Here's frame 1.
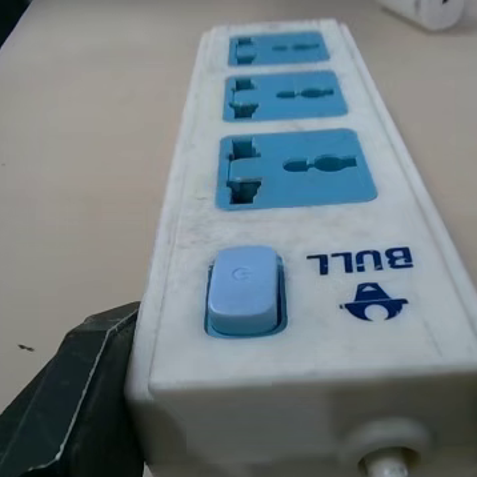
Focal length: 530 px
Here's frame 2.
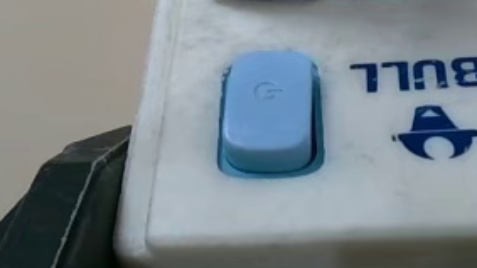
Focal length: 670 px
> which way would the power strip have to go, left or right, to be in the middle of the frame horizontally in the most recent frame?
Left
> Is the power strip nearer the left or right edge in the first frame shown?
Right
